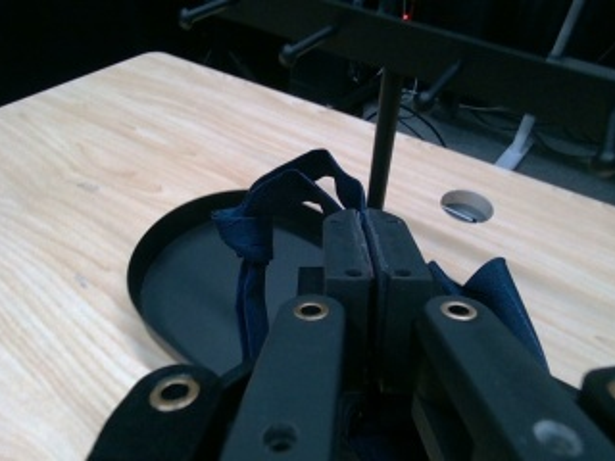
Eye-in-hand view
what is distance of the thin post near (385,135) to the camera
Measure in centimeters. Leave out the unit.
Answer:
23.5
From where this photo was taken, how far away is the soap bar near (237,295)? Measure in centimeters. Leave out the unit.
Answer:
Not in this picture
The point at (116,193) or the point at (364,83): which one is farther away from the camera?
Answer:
point at (364,83)
